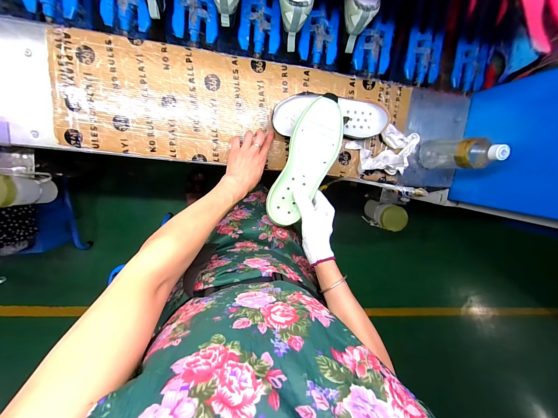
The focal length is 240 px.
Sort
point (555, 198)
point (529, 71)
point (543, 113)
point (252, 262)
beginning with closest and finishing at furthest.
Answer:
1. point (252, 262)
2. point (555, 198)
3. point (543, 113)
4. point (529, 71)

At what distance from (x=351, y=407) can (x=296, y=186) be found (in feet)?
1.184

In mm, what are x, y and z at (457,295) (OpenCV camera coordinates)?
(1088, 528, 1455)

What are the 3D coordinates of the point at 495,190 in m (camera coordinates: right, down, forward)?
(0.513, -0.044, 0.565)

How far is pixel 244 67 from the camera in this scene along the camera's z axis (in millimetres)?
516

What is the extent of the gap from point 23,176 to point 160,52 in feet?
1.376

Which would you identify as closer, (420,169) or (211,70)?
(211,70)

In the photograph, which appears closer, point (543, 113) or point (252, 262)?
point (252, 262)

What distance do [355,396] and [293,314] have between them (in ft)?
0.275

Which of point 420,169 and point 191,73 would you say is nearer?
point 191,73

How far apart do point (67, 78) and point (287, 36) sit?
46.0cm

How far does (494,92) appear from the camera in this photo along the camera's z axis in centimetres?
58.1

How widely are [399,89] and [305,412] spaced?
654mm

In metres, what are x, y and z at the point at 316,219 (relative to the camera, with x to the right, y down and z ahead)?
(0.072, 0.020, 0.459)

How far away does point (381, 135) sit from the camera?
57.5 centimetres

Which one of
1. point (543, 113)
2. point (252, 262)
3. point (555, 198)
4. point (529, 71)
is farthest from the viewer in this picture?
point (529, 71)

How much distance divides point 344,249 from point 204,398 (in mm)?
1542

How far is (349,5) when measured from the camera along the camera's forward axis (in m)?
0.482

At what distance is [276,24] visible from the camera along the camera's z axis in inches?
21.53

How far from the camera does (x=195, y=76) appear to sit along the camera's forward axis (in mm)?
506

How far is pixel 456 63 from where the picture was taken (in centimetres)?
62.2

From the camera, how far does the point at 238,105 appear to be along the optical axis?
0.530 m

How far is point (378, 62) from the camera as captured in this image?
1.928ft
